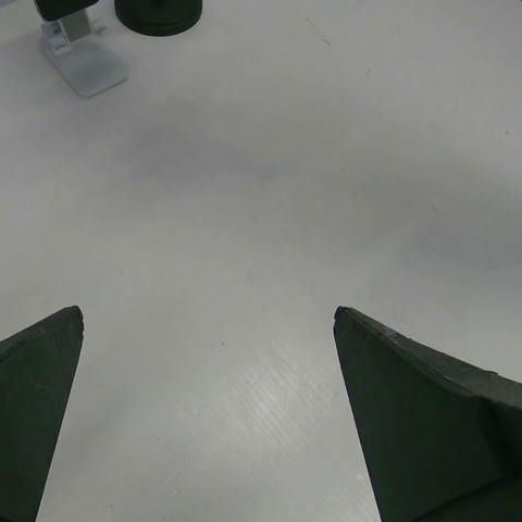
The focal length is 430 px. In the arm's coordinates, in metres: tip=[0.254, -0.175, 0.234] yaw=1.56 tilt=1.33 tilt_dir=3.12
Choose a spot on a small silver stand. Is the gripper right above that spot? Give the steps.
Small silver stand: at (71, 44)
Going straight down, the gripper lands at: (196, 404)
Error right in the image ≈ -0.149 m
Error up in the image ≈ 0.380 m
Image right, in the arm's axes = (cos(yaw), sin(yaw)) = (cos(1.56), sin(1.56)) = (0.011, 1.000)
Image up, in the arm's axes = (-sin(yaw), cos(yaw)) = (-1.000, 0.011)
Move = error right × image right + error up × image up = -0.149 × (0.011, 1.000) + 0.380 × (-1.000, 0.011) = (-0.382, -0.145) m
Goal = tip + move = (0.254, -0.175) + (-0.382, -0.145) = (-0.128, -0.320) m
Distance to move = √((-0.382)² + (-0.145)²) = 0.409 m
Lined up (within 0.02 m)? 0.409 ≥ 0.02, so no
